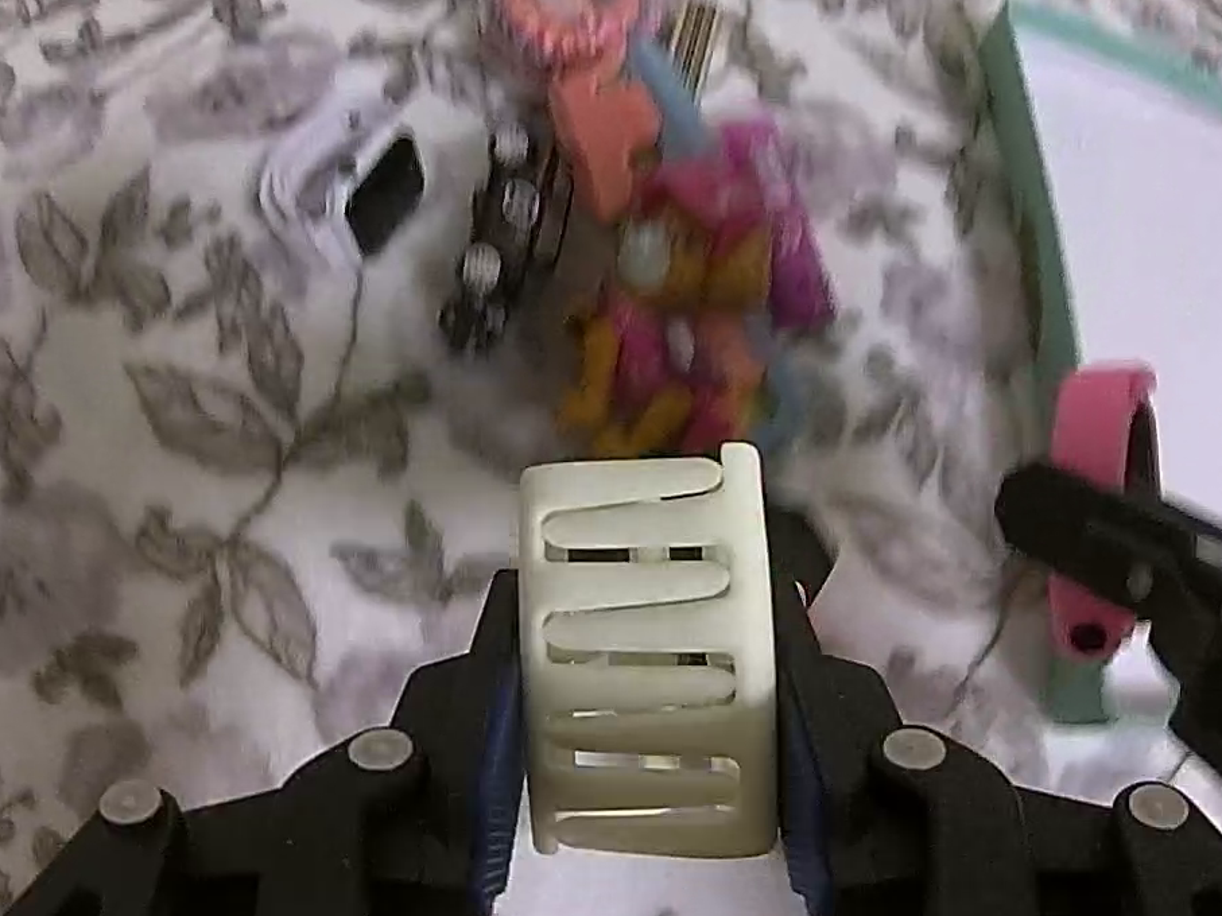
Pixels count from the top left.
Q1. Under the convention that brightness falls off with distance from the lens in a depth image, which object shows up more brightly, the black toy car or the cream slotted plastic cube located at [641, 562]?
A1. The cream slotted plastic cube

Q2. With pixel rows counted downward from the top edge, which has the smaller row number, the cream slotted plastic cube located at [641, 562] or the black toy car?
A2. The black toy car

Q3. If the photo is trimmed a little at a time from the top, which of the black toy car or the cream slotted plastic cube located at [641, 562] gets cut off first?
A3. The black toy car

